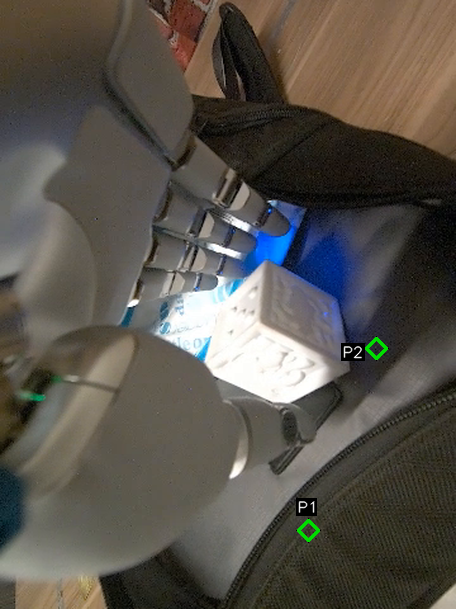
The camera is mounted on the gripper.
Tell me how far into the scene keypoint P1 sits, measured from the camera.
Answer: ~129 mm
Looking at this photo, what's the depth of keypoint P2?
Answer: ~143 mm
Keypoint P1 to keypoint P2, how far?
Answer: ~85 mm
